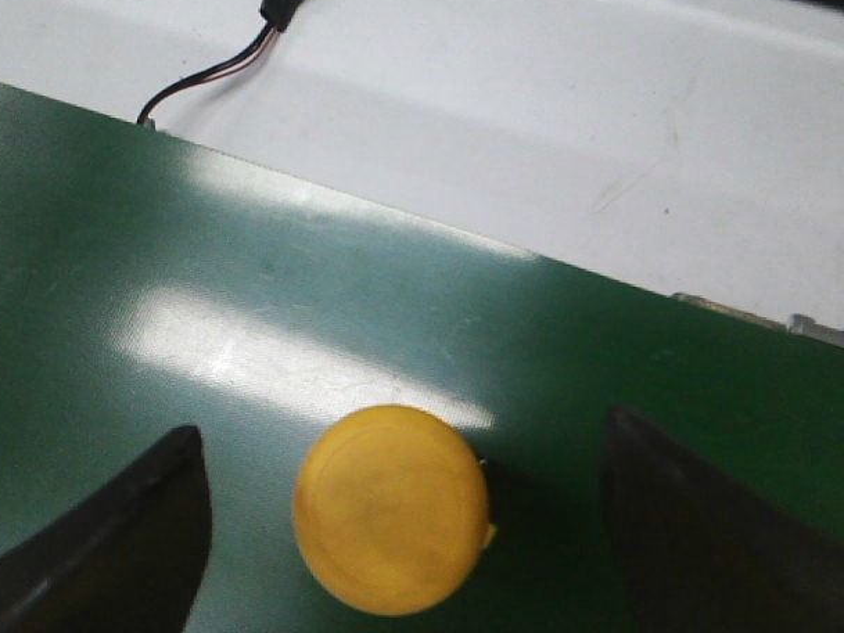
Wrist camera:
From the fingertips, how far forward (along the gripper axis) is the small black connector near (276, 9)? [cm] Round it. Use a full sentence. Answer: The approach depth from the fingertips to the small black connector near (276, 9) is about 25 cm.
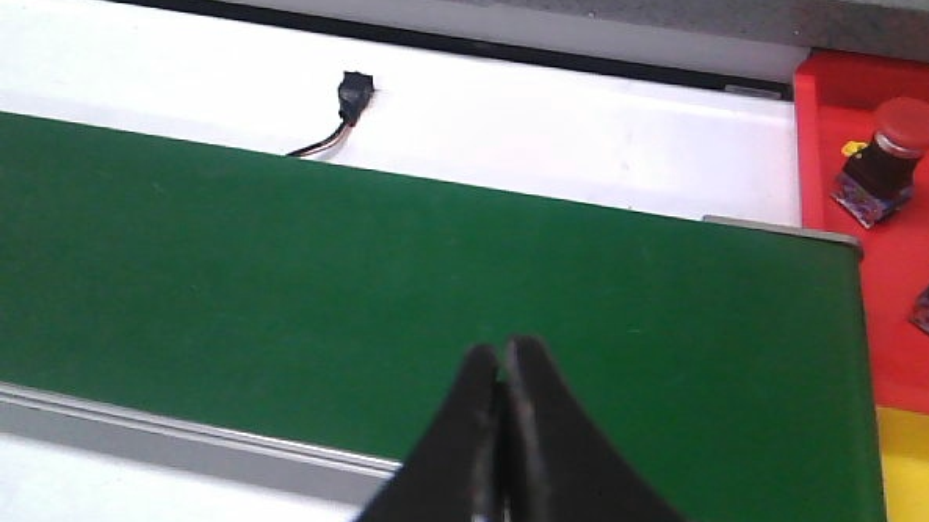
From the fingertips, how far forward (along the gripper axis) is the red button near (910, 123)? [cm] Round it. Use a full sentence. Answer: The approach depth from the fingertips to the red button near (910, 123) is about 31 cm.
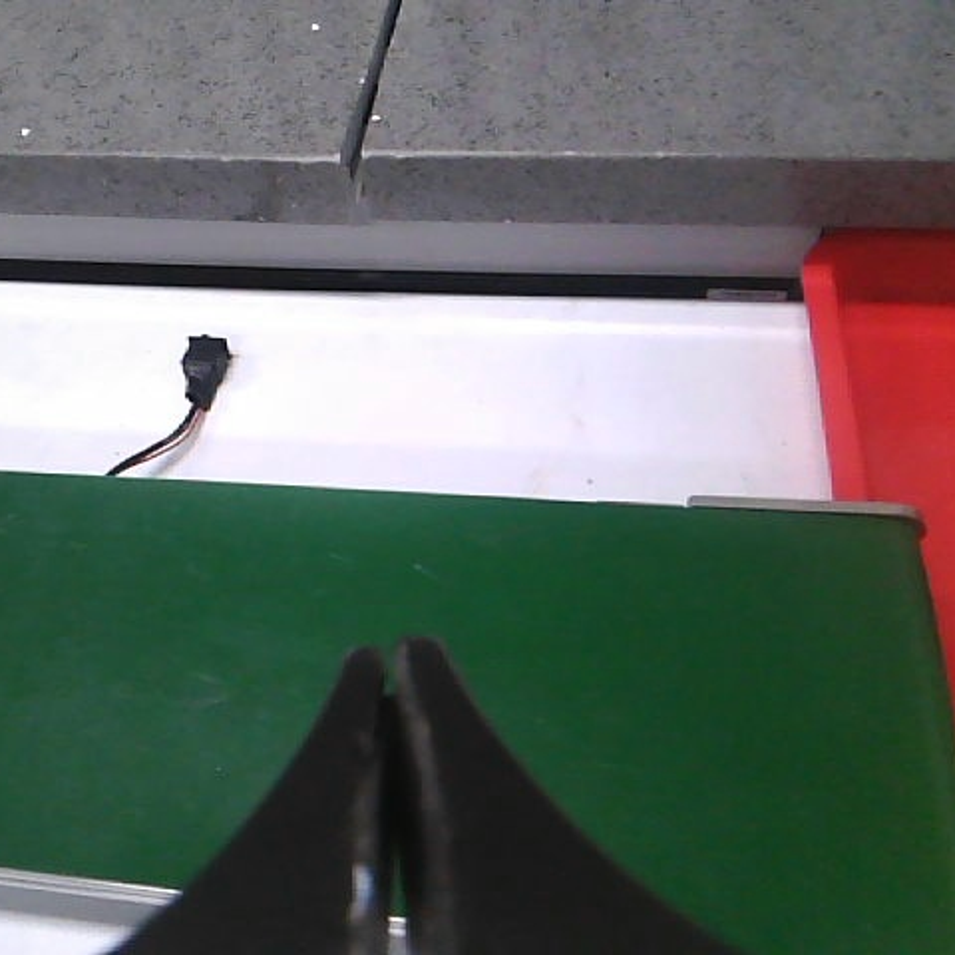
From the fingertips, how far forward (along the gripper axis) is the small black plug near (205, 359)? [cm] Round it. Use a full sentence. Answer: The approach depth from the fingertips to the small black plug near (205, 359) is about 39 cm.
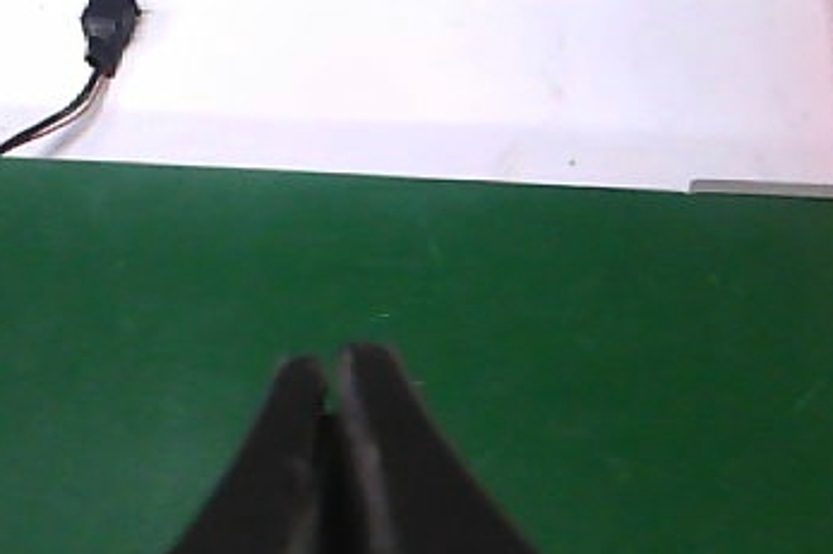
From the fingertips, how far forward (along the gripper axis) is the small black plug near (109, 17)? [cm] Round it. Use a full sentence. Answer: The approach depth from the fingertips to the small black plug near (109, 17) is about 39 cm.
